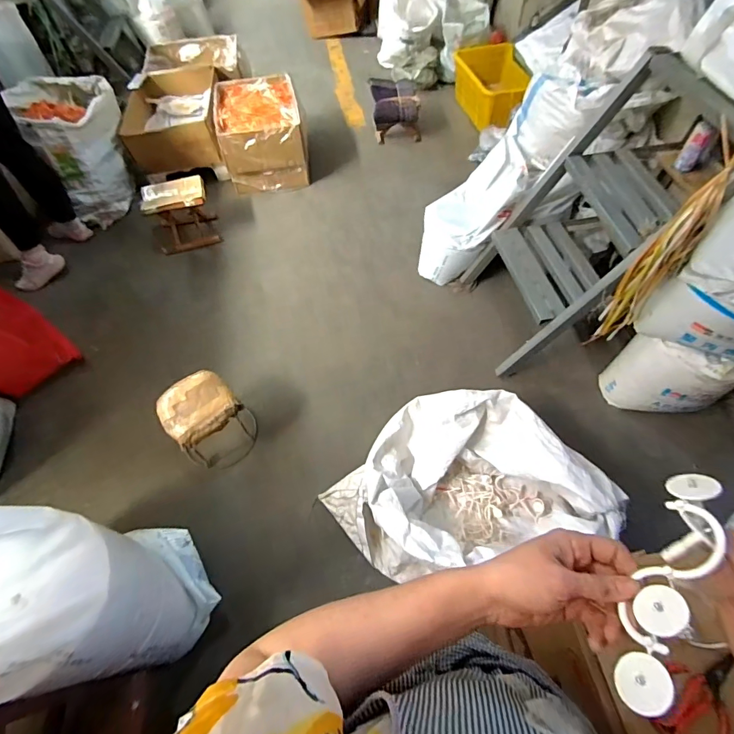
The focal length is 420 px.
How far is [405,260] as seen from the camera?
1.940 meters

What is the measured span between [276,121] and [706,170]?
172.4 cm

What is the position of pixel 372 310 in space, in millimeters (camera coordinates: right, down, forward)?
(27, -243, 1811)

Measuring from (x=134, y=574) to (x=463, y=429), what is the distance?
0.968 m

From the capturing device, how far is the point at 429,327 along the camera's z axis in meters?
1.749

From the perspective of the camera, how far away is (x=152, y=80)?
2.201 metres

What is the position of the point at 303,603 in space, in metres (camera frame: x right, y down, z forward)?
(-0.190, 0.719, 1.269)

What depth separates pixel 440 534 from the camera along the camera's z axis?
1.148 meters

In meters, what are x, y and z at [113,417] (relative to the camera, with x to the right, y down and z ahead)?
(-0.864, 0.173, 1.437)

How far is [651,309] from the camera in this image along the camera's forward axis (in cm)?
129.8

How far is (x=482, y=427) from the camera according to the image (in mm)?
1399

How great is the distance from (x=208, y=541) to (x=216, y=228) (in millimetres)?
1407

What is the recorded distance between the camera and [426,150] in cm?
238.4

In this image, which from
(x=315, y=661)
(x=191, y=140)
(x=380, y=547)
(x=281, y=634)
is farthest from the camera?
(x=191, y=140)

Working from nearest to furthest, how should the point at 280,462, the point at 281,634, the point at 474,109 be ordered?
the point at 281,634, the point at 280,462, the point at 474,109

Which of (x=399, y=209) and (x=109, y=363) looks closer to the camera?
(x=109, y=363)

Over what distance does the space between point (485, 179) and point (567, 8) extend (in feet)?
3.716

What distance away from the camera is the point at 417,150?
240.4cm

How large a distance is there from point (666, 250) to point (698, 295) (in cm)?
16.1

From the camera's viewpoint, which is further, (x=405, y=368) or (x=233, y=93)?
(x=233, y=93)

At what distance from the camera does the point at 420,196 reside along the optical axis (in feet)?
7.031

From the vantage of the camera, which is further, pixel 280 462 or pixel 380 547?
pixel 280 462

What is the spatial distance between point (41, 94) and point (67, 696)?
95.24 inches
